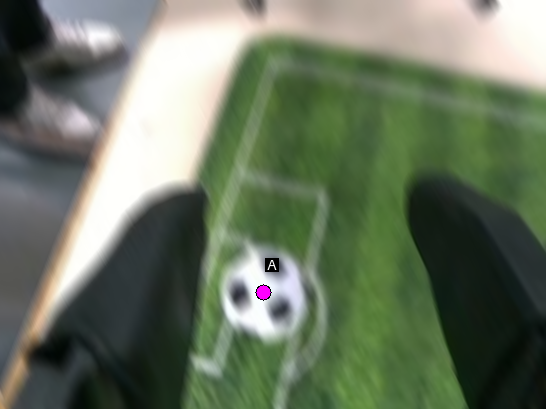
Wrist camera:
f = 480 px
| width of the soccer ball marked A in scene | 2.4 centimeters. |
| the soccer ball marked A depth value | 13.9 centimeters. |
